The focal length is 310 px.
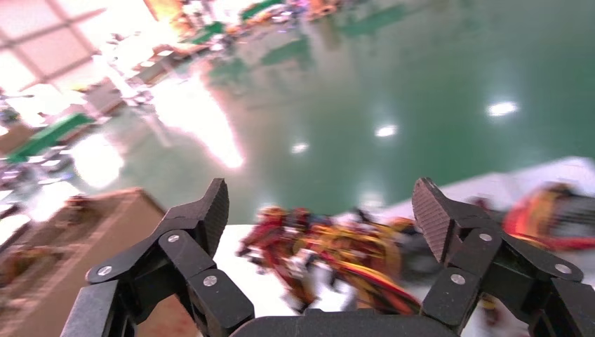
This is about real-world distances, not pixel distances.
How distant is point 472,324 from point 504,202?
15.2 centimetres

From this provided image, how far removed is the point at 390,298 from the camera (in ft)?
0.904

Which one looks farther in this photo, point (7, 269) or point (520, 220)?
point (7, 269)

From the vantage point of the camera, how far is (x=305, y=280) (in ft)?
1.226

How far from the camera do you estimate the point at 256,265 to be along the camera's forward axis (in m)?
0.419

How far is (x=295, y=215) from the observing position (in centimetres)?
41.4

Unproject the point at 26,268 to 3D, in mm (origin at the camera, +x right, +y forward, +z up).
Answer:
(-481, 533, -170)

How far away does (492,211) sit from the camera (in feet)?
1.154

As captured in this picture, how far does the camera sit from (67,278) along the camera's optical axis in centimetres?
40.9

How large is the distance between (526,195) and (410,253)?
0.147 m

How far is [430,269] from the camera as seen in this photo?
0.388 meters

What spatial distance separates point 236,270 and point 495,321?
337 mm

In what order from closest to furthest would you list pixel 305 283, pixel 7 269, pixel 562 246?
pixel 562 246 → pixel 305 283 → pixel 7 269

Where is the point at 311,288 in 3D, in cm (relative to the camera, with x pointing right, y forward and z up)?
(1.4, 37.1, -14.2)

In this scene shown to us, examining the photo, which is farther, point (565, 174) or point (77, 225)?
point (77, 225)

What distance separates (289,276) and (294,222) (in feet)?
0.227

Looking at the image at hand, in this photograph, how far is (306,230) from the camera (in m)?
0.377

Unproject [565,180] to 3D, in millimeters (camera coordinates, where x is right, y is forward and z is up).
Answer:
(298, 339, -10)

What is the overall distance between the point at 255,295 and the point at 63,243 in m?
0.395

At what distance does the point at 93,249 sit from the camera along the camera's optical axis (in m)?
0.443

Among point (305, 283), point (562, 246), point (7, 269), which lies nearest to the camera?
point (562, 246)

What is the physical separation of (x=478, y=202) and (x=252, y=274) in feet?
1.032

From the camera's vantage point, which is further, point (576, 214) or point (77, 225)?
point (77, 225)
